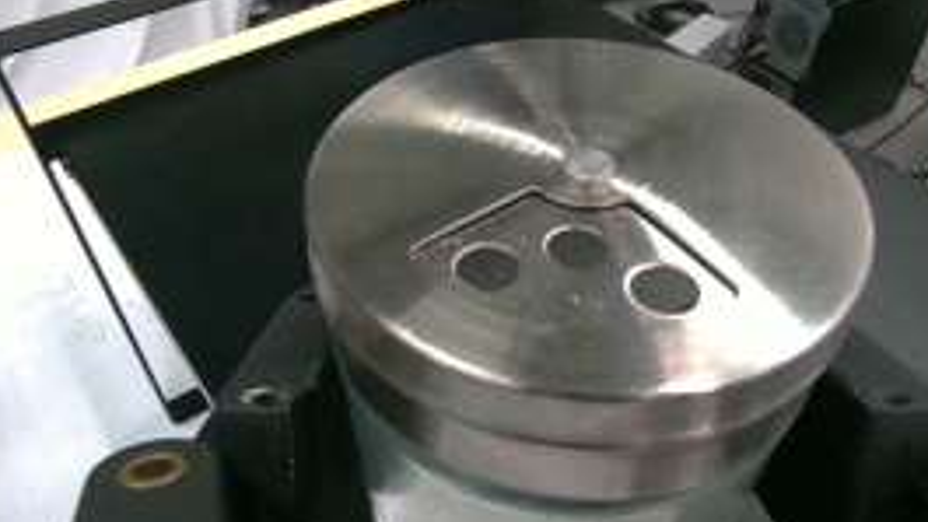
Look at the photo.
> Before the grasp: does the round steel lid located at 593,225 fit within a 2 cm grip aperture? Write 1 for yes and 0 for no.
0
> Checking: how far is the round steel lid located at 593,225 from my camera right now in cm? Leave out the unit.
5.3
